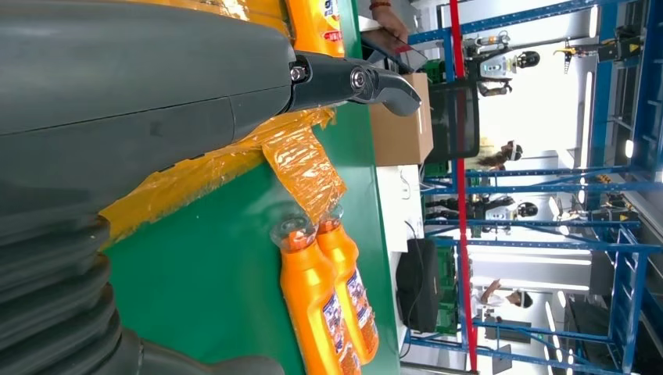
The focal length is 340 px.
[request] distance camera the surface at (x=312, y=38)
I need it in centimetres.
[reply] The depth is 47.6 cm.
